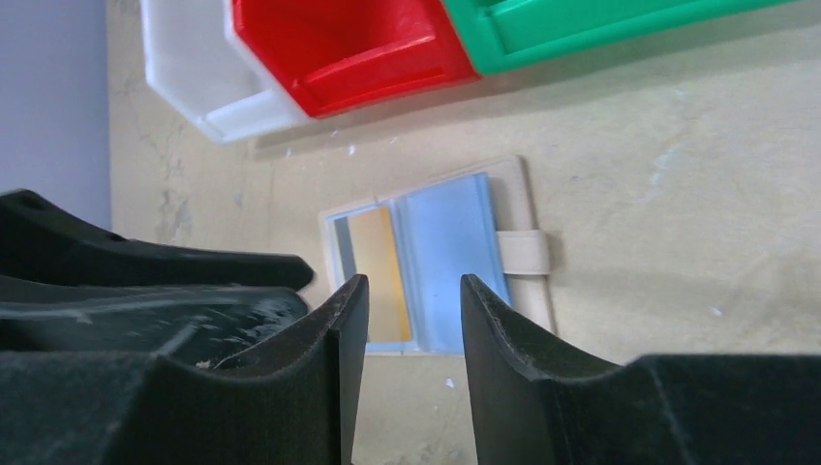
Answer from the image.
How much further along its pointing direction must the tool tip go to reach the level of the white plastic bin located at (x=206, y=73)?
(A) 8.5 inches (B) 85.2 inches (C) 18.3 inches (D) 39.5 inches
(A)
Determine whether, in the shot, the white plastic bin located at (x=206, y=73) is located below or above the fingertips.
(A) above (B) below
(A)
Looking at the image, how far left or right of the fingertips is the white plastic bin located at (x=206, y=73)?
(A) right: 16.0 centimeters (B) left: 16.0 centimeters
(B)
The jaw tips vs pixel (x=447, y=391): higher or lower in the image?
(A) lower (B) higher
(B)
